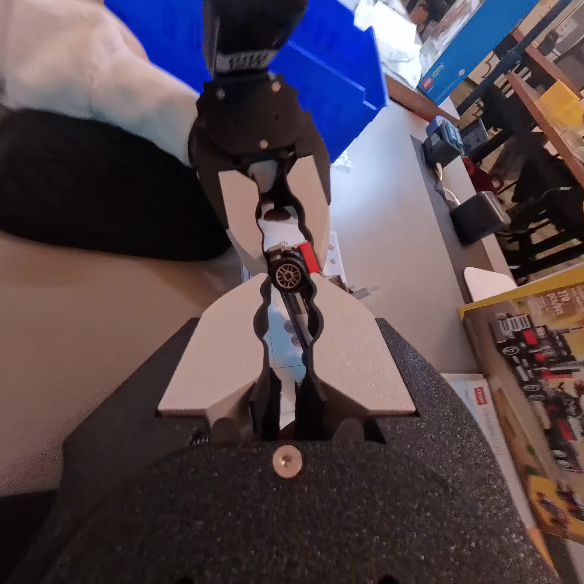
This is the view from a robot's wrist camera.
For this image, is the point at 488,259 less than 20 centimeters away from the camera?
(A) Yes
(B) No
(B) No
How distant is the point at 292,227 from the point at 205,481?
(A) 57 centimeters
(B) 116 centimeters
(C) 13 centimeters
(D) 28 centimeters
(D) 28 centimeters
Tell me the distance from the viewpoint to the point at 201,357.
(A) 8 centimeters
(B) 15 centimeters
(A) 8 centimeters
Judge whether the point at 292,227 lies more than 40 centimeters away from the camera.
(A) Yes
(B) No
(B) No
Assess if the point at 500,148 is at a larger distance from the camera than the point at 205,481.
(A) Yes
(B) No
(A) Yes
Would the point at 337,48 be more than 20 centimeters from the camera in this shot?
(A) Yes
(B) No
(A) Yes
